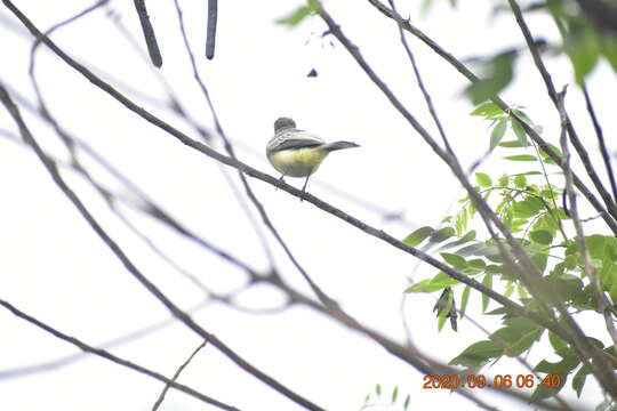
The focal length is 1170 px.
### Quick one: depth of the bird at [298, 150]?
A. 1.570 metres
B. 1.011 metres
A

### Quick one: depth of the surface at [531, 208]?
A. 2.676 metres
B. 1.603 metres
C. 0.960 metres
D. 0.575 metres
C

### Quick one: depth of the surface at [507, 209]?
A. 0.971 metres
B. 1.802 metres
A

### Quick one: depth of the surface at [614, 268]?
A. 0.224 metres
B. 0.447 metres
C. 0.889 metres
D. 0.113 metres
C

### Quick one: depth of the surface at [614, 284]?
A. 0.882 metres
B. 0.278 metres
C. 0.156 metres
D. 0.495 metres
A

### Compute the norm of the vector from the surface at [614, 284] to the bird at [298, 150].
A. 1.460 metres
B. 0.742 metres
B

